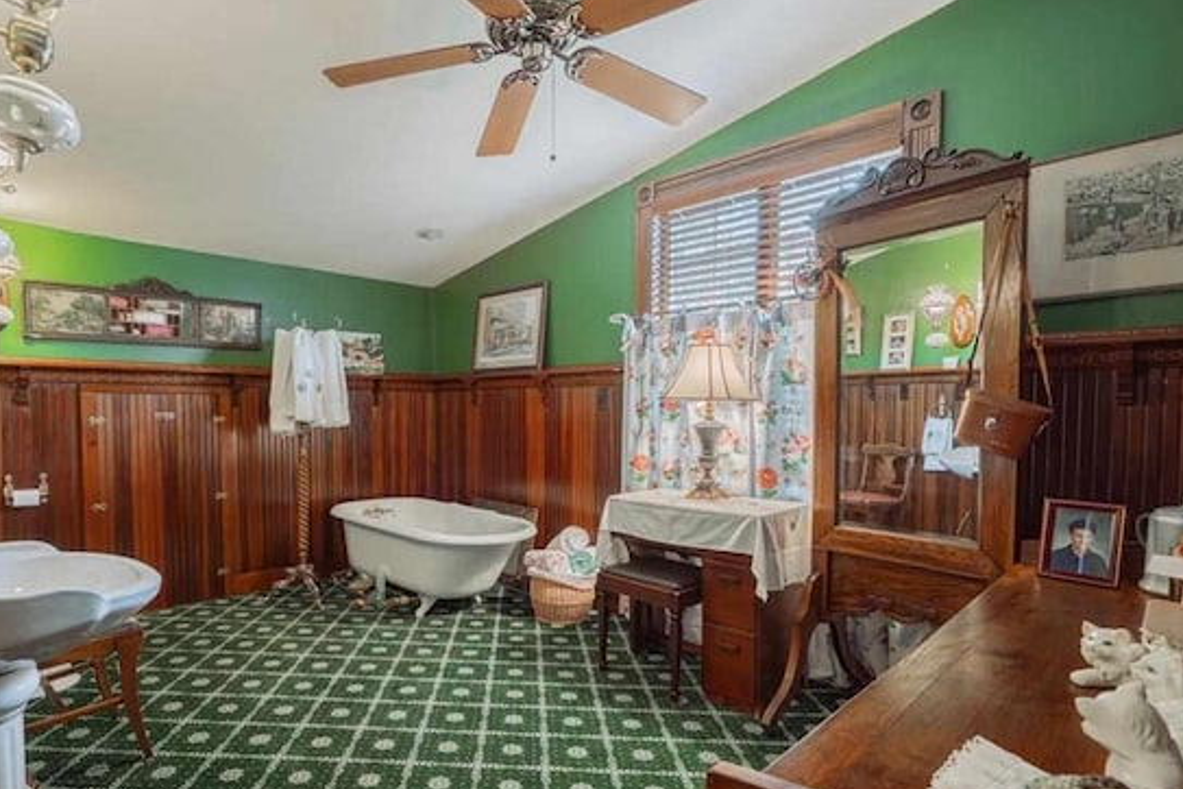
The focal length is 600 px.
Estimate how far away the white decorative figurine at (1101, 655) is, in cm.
96.0
